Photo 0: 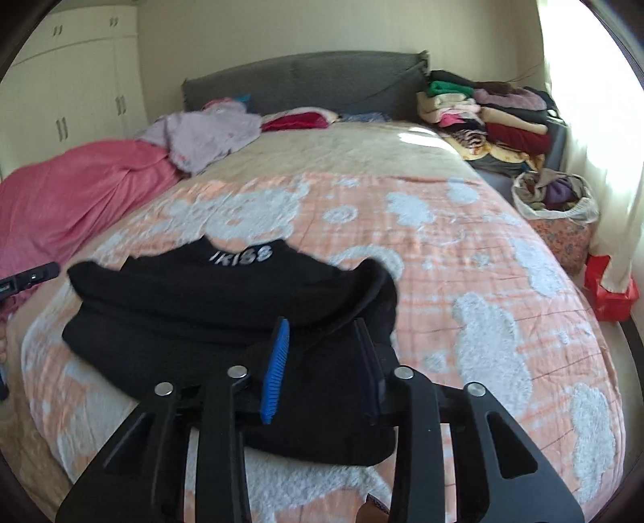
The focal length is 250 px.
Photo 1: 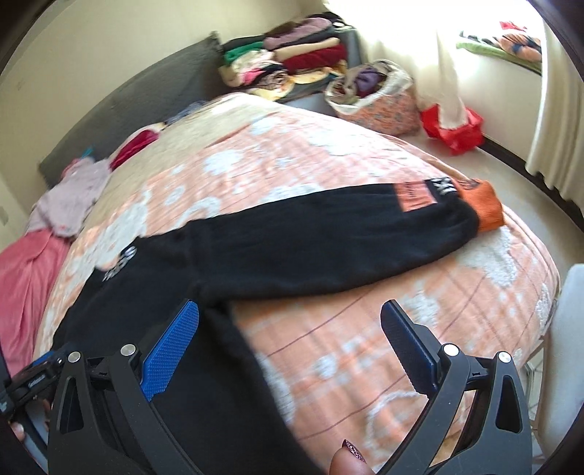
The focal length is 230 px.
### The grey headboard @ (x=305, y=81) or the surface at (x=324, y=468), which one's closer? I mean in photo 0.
The surface at (x=324, y=468).

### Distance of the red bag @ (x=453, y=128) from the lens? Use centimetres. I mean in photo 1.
87.9 cm.

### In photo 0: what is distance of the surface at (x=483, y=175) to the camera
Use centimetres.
119.2 cm.

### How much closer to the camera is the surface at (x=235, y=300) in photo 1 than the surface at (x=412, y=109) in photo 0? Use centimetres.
133.3 cm.

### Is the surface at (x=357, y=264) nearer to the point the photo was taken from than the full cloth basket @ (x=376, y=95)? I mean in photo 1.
Yes.

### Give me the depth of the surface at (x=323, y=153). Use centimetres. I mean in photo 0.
80.3 cm.

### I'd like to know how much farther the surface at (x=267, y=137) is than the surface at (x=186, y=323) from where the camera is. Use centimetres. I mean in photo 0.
99.8 cm.

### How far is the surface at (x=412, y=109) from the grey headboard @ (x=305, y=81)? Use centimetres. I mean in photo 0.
86.3 cm.

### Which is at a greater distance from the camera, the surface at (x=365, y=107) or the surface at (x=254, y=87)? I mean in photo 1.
The surface at (x=254, y=87).

